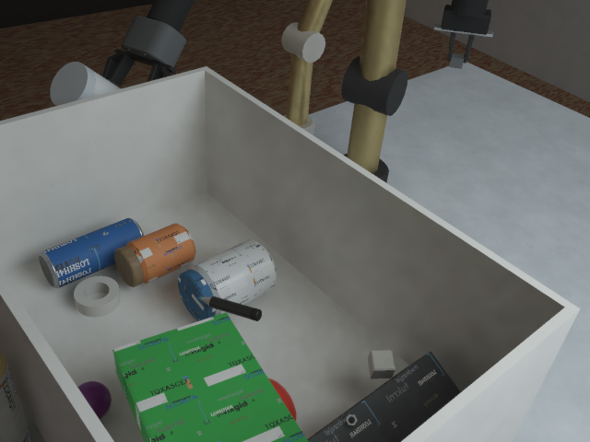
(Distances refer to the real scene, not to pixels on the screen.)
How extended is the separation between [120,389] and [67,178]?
29.9cm

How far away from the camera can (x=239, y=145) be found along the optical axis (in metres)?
0.90

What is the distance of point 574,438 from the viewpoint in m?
0.71

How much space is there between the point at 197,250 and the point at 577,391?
0.54 meters

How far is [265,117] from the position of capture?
820 mm

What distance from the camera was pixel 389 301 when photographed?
759mm

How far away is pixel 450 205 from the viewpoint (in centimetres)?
105.7

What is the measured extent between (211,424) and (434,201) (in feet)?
2.10

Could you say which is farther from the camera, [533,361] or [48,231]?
[48,231]

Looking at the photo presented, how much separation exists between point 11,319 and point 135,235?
0.34m

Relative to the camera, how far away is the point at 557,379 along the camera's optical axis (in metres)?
0.78

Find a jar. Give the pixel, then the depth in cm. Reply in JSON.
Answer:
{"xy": [155, 255], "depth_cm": 82.4}

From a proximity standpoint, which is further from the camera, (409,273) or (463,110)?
(463,110)

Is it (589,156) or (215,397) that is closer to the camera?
(215,397)

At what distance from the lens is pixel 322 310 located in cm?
83.7

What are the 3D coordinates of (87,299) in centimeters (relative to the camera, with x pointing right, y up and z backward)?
(-26.6, -10.1, -79.7)

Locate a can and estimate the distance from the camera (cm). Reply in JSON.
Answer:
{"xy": [87, 252], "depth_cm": 82.6}

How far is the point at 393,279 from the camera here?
0.74 m

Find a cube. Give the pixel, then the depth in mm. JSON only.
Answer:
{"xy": [381, 364], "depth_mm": 683}

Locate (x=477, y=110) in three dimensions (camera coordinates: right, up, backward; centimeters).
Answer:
(39.3, 24.0, -134.4)
